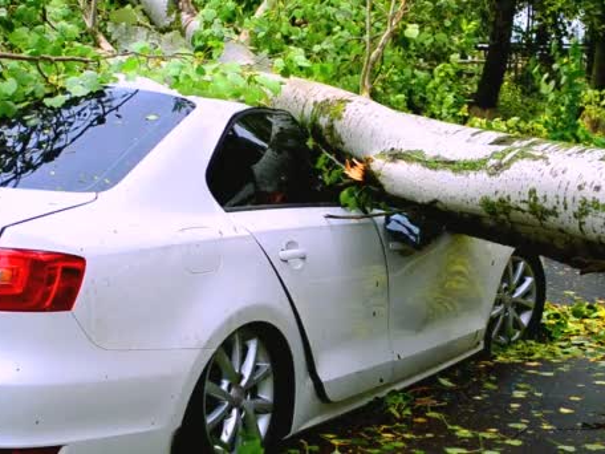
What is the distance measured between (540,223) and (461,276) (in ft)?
4.62

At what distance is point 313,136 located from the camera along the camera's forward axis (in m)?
5.68

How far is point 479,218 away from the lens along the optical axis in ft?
15.9

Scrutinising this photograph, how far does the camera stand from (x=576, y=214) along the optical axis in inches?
169

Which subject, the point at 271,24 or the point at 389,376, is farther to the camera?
the point at 271,24

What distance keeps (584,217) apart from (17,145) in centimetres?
216

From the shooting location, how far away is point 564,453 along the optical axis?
5.07 metres

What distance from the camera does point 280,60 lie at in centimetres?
575

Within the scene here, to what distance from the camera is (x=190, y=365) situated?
3.77 metres

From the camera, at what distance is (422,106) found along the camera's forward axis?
7.75 meters

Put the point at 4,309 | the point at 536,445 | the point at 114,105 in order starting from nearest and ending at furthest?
the point at 4,309 < the point at 114,105 < the point at 536,445

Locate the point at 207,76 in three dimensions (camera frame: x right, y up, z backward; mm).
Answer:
(-430, 682, -5008)

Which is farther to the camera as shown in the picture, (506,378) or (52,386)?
(506,378)

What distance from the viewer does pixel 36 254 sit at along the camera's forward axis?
11.0ft

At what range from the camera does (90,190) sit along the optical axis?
3758 mm

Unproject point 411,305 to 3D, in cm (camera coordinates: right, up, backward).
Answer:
(53, -38, -536)

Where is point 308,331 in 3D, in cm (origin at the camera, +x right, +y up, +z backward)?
(2, -42, -452)

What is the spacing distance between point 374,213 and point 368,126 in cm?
48

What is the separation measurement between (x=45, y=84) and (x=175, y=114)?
696 millimetres

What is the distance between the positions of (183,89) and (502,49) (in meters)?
20.3

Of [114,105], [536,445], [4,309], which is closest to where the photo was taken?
[4,309]

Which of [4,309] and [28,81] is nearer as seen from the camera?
[4,309]

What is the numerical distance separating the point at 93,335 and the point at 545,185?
1.94 m
